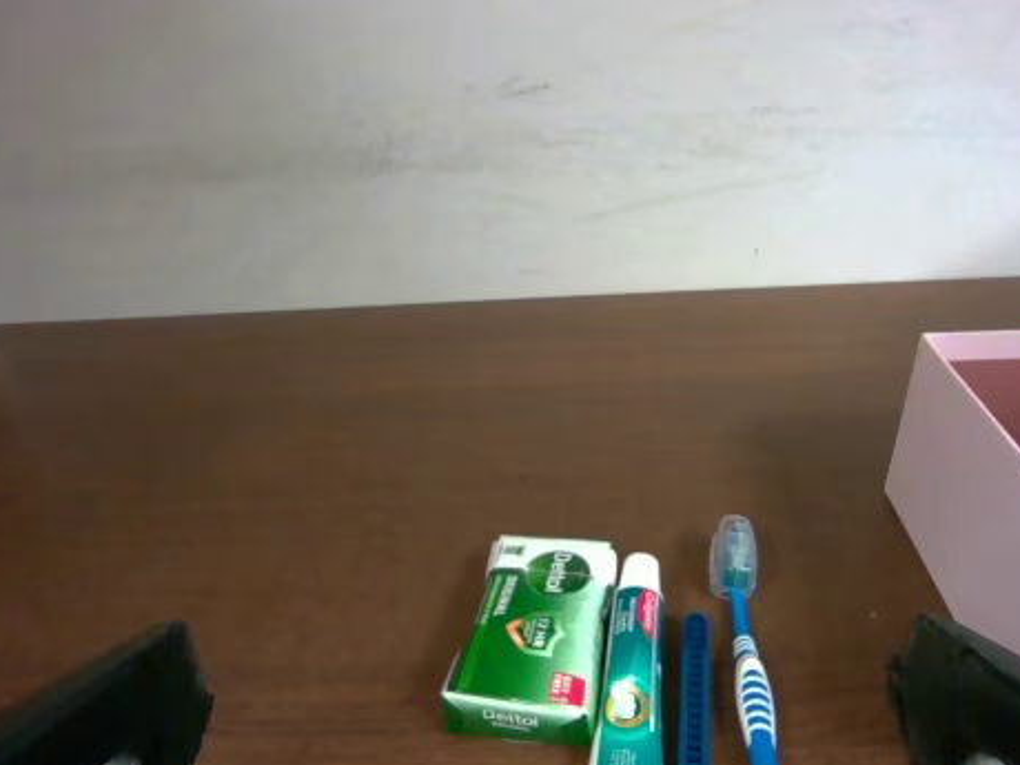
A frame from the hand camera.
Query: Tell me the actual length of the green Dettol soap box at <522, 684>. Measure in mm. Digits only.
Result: 84
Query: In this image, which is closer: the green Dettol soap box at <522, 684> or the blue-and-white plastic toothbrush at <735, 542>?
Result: green Dettol soap box
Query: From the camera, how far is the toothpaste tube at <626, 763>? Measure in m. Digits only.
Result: 0.247
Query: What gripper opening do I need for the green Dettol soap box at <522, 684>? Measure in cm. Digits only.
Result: 5.1
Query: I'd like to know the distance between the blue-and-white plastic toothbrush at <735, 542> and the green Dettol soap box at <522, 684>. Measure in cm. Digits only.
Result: 12.0
